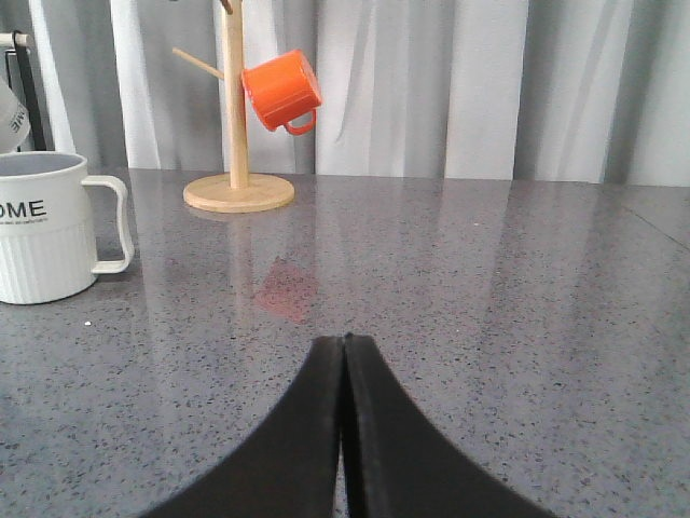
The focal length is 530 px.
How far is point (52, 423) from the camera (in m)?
0.28
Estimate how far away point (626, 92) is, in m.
0.72
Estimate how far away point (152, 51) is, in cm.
71.6
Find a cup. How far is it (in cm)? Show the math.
Position in the image: (49, 261)
Edges: (66, 153), (66, 296)
Size in pixels = 296 - 153 = 143 px
Real size ≈ 11.2 cm
Depth = focal length × real size / size in pixels = 530 × 11.2 / 143 = 41.5 cm
